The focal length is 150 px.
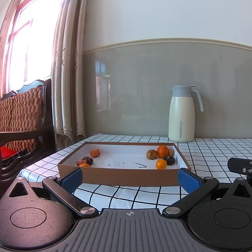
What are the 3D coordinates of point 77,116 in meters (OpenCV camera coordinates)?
(-0.302, -0.061, 0.873)

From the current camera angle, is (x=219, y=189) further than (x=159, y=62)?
No

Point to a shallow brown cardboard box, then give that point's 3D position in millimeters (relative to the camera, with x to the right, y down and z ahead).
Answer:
[123, 175], at (-7, 115, 325)

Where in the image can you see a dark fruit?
(169,160)

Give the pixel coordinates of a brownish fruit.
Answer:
(151, 154)

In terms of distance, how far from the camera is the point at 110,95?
882 mm

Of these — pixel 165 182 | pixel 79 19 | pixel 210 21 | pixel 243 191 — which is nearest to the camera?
pixel 243 191

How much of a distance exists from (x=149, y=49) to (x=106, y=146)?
0.615 m

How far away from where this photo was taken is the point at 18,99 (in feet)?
3.301

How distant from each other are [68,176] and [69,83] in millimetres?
835

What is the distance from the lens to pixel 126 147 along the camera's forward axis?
535 mm

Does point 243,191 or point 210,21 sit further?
point 210,21

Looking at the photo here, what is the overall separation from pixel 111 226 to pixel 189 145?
656mm

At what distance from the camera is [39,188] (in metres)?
0.082

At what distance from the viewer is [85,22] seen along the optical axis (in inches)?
34.57

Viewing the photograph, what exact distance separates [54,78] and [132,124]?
0.583m

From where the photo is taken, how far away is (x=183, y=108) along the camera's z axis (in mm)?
644

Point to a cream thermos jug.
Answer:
[182,114]

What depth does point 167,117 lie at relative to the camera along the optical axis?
0.794m

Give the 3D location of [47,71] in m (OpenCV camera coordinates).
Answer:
(-0.728, -0.515, 1.144)

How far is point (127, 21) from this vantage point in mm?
785
